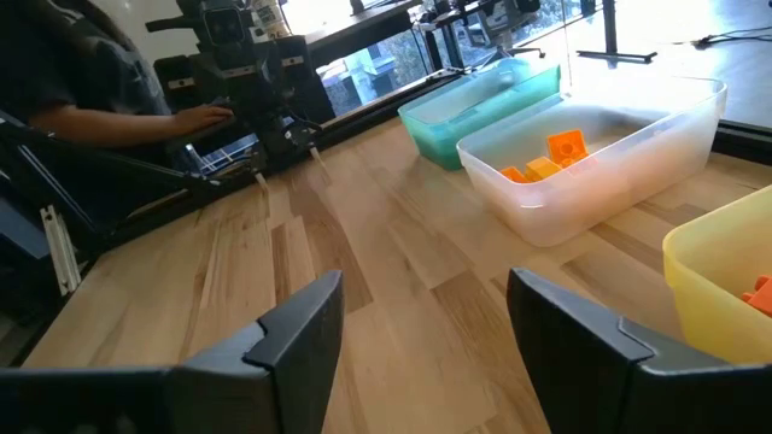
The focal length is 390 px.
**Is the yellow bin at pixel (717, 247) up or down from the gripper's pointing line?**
Move the gripper down.

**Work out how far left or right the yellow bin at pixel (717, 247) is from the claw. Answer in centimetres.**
Approximately 15.9 centimetres right.

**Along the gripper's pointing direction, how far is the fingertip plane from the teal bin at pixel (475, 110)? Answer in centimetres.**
That'd be 37.7 centimetres.

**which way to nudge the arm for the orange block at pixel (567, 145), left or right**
Should be right.

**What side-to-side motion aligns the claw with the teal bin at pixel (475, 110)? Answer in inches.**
Approximately 3.3 inches right.

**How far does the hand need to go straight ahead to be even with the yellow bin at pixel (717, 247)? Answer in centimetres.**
Looks like 8.9 centimetres.

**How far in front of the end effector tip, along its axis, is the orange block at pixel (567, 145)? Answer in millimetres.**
Looks like 285 millimetres.

